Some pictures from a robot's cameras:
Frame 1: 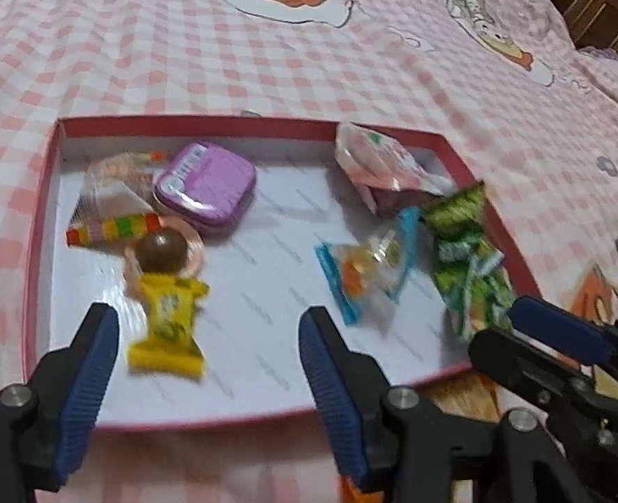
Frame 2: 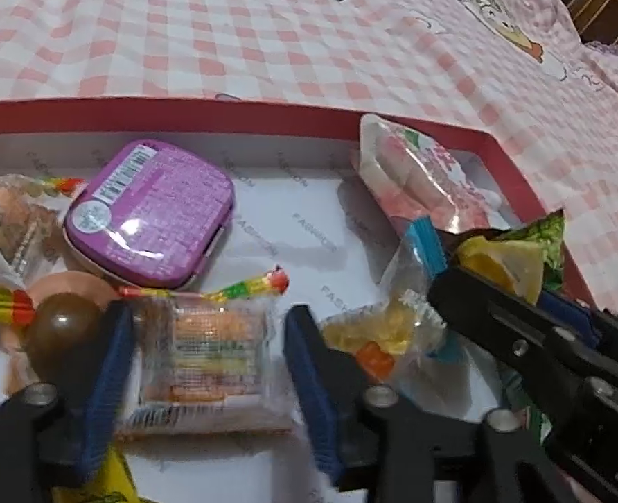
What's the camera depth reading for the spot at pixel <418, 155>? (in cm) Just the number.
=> 16.7
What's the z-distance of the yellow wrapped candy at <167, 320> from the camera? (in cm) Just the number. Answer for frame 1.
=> 16.9
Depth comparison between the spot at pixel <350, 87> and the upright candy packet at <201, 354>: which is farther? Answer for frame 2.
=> spot at pixel <350, 87>
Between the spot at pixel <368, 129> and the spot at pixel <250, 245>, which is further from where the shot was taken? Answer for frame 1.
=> spot at pixel <368, 129>
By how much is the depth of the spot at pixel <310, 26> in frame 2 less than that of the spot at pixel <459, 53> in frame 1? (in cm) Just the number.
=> 27.5
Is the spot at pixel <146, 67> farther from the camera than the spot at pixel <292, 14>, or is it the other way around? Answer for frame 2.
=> spot at pixel <292, 14>
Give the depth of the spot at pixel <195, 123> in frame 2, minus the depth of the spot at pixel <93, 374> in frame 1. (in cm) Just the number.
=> 6.9
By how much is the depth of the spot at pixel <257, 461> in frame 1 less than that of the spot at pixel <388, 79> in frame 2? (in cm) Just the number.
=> 15.0
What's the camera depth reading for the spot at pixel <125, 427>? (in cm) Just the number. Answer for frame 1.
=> 12.7
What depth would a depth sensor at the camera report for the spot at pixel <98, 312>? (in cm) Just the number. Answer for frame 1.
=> 9.9
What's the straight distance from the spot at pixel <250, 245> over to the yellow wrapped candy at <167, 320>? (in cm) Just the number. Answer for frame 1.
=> 7.4
